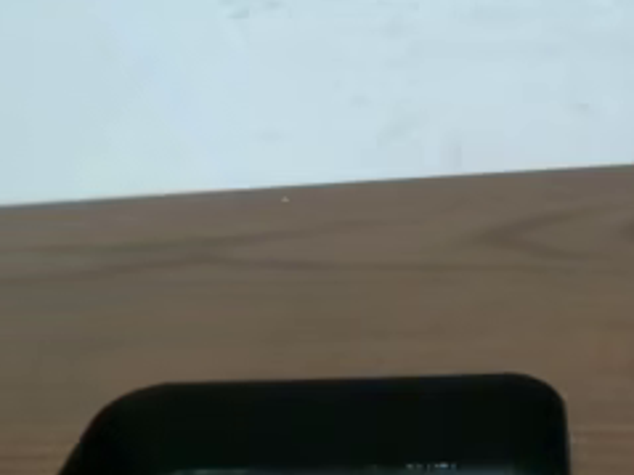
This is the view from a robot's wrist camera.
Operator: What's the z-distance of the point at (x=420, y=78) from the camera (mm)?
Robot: 578
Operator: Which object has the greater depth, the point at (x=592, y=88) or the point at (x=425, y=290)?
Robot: point at (x=592, y=88)
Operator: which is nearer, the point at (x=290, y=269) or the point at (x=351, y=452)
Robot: point at (x=351, y=452)
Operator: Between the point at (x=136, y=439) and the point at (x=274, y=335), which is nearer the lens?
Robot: point at (x=136, y=439)
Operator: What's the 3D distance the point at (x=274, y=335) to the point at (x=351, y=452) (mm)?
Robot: 121
